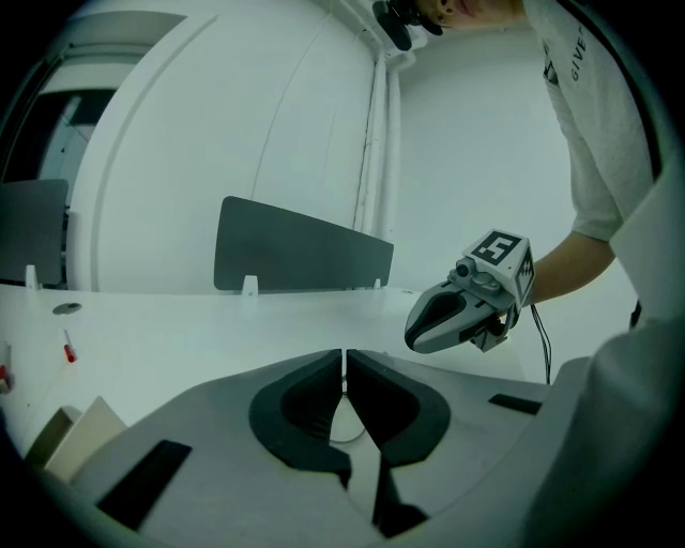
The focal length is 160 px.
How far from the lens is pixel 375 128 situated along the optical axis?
76.1cm

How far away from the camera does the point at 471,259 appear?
0.20m

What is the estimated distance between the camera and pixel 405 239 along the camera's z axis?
984 millimetres

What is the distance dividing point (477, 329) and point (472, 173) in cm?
113.6

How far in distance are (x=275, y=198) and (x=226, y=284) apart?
352 mm

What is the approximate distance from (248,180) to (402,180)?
0.95 meters

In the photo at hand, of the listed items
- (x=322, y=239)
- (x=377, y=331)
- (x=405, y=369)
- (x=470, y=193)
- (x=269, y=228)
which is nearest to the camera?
(x=405, y=369)

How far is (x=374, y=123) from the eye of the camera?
2.512 feet

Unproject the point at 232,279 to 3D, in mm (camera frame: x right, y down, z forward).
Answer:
(-291, 21, 374)

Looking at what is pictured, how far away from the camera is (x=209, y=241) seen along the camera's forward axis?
40.8 cm

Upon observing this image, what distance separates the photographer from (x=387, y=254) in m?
0.88

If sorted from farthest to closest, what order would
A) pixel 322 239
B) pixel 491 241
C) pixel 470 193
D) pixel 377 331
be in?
pixel 470 193
pixel 322 239
pixel 377 331
pixel 491 241

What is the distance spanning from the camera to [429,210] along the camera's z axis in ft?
3.00

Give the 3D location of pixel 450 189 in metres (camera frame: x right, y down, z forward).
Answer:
(0.666, -0.519, 0.853)

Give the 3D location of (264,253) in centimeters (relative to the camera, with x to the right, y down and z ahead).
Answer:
(-22.3, -5.3, 42.5)

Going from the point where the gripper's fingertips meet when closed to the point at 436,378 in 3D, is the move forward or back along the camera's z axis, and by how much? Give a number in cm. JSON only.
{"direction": "back", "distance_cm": 5.0}

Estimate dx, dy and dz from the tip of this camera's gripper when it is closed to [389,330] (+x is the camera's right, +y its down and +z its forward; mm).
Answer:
(91, 75, 229)

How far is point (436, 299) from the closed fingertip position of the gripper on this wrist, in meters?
0.15

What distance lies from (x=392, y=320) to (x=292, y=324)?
0.826 ft

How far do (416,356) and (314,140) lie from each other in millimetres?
850

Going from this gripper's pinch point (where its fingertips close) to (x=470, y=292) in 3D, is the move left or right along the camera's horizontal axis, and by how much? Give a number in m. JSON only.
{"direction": "right", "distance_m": 0.159}

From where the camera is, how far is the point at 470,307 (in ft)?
0.54

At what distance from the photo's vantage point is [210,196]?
1.262 feet

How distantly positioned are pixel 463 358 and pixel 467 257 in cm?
19.2

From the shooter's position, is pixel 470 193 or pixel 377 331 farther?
pixel 470 193

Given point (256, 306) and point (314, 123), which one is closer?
point (256, 306)

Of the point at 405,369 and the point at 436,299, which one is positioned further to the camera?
the point at 436,299
